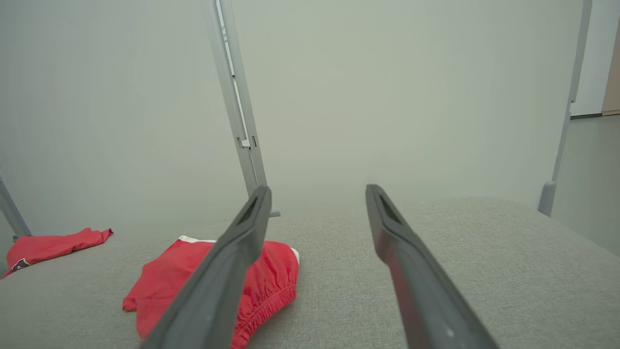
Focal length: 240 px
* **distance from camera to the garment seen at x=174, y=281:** 0.263 m
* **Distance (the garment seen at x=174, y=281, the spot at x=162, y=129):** 0.650 m
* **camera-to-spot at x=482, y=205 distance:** 0.457 m
